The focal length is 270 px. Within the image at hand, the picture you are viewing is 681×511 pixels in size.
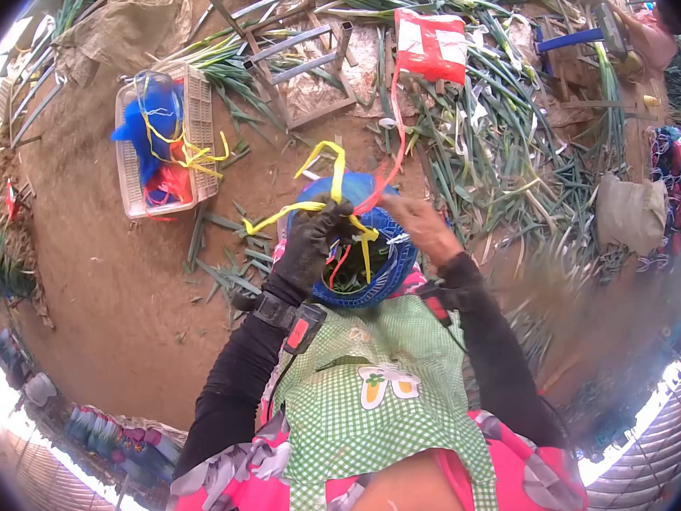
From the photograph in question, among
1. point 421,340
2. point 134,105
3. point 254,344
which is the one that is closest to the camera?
point 254,344

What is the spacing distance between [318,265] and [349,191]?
212 millimetres

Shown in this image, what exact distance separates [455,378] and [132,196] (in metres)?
1.40

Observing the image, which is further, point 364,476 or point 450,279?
point 450,279

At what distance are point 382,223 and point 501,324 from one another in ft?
0.89

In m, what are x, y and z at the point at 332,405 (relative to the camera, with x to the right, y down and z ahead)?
(-0.008, 0.152, 0.237)

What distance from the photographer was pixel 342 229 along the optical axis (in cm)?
36.1

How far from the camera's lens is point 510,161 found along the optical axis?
1.01m

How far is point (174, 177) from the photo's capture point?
3.026 ft

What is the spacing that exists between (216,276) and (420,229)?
3.843ft

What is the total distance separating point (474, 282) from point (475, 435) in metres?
0.19

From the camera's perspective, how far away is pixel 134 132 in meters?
0.75

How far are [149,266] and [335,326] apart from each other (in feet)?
4.17

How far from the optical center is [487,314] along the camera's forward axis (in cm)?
29.7

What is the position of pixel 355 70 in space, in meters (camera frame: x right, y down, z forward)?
(0.059, -0.769, 0.906)

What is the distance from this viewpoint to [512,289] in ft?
4.38

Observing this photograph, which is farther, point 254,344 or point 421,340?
point 421,340

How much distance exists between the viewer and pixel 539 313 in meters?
1.40

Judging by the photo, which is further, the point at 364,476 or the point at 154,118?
the point at 154,118

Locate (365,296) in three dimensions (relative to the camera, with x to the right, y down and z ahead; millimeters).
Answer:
(51, 84, 533)

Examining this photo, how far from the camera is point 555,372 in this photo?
169.6 centimetres

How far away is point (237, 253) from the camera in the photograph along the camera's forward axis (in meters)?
1.20

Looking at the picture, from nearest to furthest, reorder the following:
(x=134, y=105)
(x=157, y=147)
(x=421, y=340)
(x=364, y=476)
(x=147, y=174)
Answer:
(x=364, y=476)
(x=421, y=340)
(x=134, y=105)
(x=157, y=147)
(x=147, y=174)
